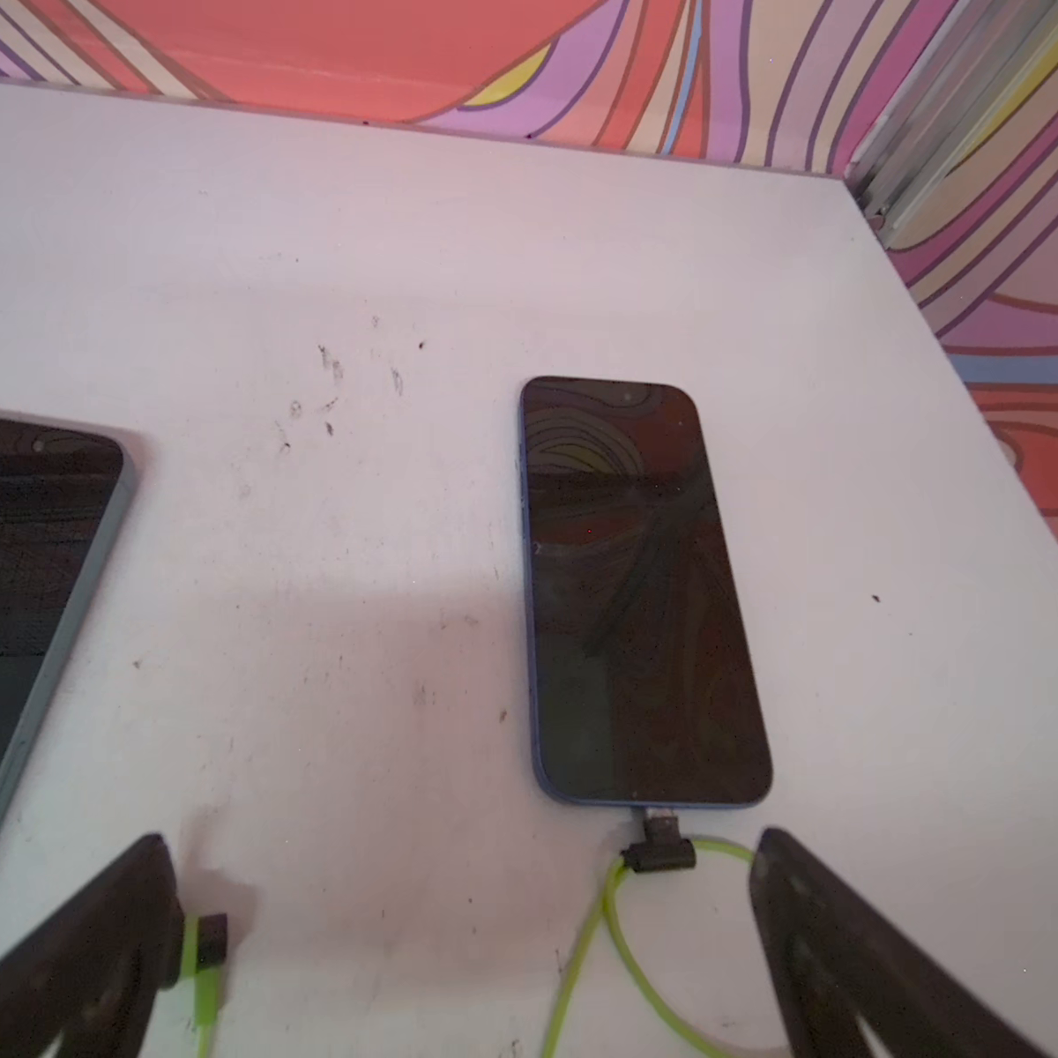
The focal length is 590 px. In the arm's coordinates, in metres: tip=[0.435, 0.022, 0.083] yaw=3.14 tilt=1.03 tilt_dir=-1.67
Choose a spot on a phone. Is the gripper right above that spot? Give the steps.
Phone: pixel (646, 707)
Spot straight below the gripper: (424, 890)
Offset right in the picture ~ 0.065 m
Offset up in the picture ~ 0.045 m
Picture right, in the arm's axes = (cos(yaw), sin(yaw)) = (cos(3.14), sin(3.14)) = (-1.000, 0.002)
Picture up, in the arm's axes = (-sin(yaw), cos(yaw)) = (-0.002, -1.000)
Move = offset right * picture right + offset up * picture up = 0.065 * (-1.000, 0.002) + 0.045 * (-0.002, -1.000) = (-0.065, -0.045) m
Target = tip + move = (0.435, 0.022) + (-0.065, -0.045) = (0.370, -0.023) m
Distance to move = sqrt((-0.065)**2 + (-0.045)**2) = 0.079 m
Lined up (within 0.02 m)? 0.079 >= 0.02, so no
